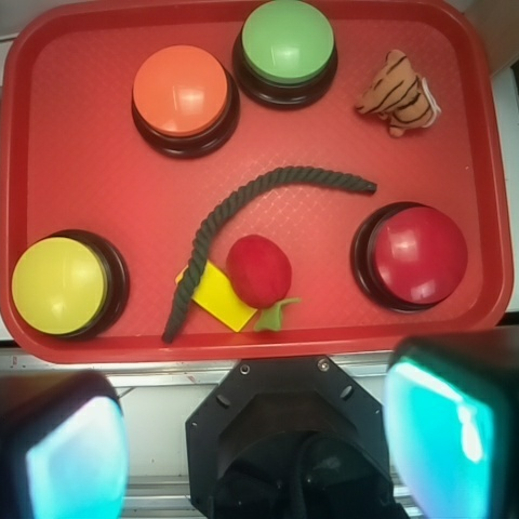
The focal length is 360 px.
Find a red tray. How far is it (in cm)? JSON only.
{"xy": [78, 168], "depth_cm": 28.6}
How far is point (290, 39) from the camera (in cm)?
26.1
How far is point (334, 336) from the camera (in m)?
0.27
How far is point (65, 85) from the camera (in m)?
0.29
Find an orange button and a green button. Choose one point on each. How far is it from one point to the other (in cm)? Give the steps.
Orange button: pixel (182, 87), depth ≈ 25.8 cm
Green button: pixel (288, 35), depth ≈ 26.2 cm
Gap in the image plane ≈ 8.9 cm
Depth gap = 26.2 − 25.8 = 0.4 cm
Distance = √(gap in the image plane² + depth gap²) = √(8.9² + 0.4²) = 8.9 cm
